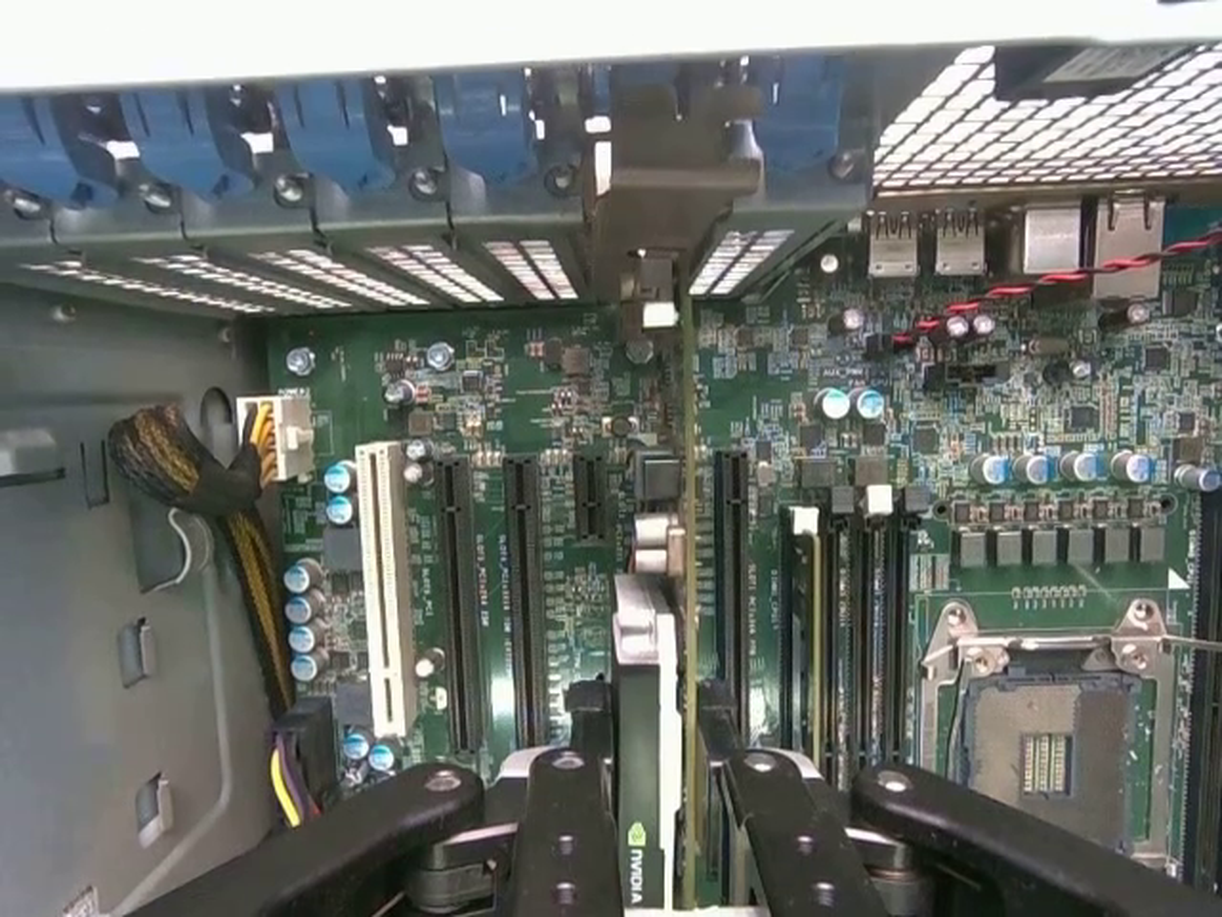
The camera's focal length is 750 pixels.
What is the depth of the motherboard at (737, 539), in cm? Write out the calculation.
Real size ~ 27.7 cm
Edges: (282, 514), (1199, 565)
Apparent size = sqrt((1199 - 282)**2 + (565 - 514)**2) = 918 px
Distance from the camera = focal length * real size / apparent size = 750 * 27.7 / 918 = 22.6 cm
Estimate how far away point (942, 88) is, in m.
0.120
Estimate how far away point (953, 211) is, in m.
0.196
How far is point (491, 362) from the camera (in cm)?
22.3
